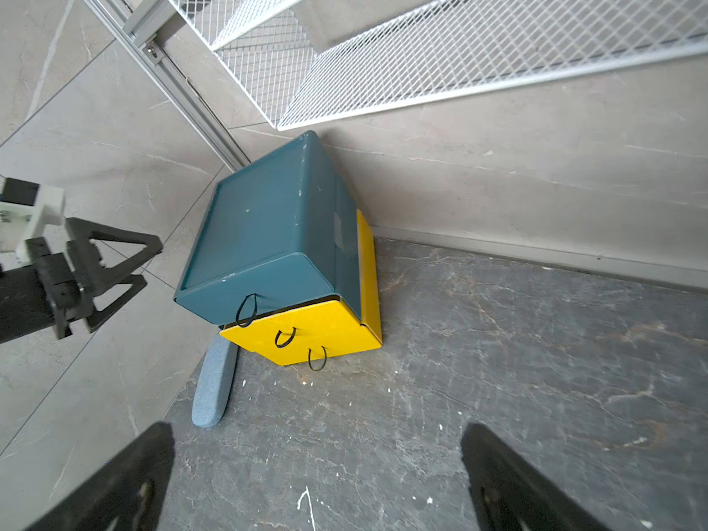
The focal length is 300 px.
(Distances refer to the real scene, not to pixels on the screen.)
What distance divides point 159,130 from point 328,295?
1.520 ft

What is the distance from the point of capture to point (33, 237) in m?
0.231

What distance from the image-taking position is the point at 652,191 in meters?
0.303

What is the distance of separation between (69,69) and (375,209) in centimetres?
52.6

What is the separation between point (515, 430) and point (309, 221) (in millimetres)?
297

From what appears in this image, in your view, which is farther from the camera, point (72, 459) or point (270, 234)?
point (72, 459)

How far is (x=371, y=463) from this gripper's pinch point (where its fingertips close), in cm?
32.1

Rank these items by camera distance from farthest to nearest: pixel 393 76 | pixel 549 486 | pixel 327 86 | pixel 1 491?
1. pixel 1 491
2. pixel 327 86
3. pixel 393 76
4. pixel 549 486

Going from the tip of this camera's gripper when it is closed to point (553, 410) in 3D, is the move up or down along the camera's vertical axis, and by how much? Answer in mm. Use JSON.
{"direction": "down", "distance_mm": 87}

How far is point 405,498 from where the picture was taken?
334 millimetres

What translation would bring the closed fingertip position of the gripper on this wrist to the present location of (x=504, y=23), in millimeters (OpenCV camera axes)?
(95, -188, 98)

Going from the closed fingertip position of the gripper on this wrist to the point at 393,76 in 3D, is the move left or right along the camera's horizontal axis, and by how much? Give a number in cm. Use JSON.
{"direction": "right", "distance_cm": 3.4}

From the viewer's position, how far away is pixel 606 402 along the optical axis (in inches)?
12.51

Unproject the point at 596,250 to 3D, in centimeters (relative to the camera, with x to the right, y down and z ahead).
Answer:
(28.7, -1.7, 39.1)

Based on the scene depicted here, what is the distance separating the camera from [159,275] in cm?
55.9

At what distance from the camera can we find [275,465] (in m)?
0.408

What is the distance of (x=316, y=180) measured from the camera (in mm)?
361

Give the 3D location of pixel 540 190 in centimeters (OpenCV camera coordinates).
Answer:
(20.7, -7.8, 36.0)

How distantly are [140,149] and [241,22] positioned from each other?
0.419m

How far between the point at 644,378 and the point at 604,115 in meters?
0.232

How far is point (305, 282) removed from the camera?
1.026ft

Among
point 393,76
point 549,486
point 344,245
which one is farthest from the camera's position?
point 344,245

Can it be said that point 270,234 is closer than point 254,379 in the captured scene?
Yes

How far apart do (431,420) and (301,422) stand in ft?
0.605

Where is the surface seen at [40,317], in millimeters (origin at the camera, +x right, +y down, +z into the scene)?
(-271, 42, 228)

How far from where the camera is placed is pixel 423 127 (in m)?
0.364

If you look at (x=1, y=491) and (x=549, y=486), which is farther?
(x=1, y=491)
